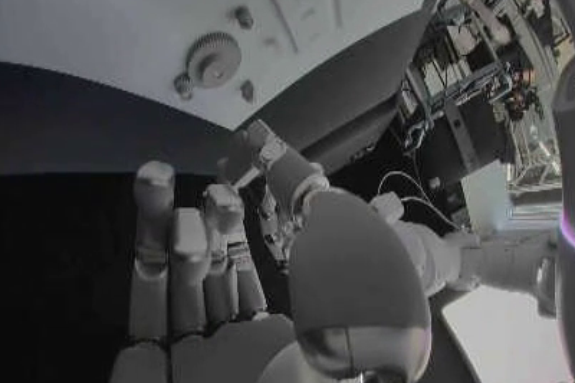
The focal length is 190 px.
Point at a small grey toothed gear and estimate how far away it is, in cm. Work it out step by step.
Position in the image: (213, 61)
Opposite edges: (213, 33), (213, 87)
Size in the image = 87 - 33 = 54 px
Actual size ≈ 4.8 cm
Depth = focal length * actual size / size in the image = 190 * 4.8 / 54 = 16.9 cm
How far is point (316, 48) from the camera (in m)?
0.239
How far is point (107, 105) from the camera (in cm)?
16.1
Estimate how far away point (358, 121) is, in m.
0.919
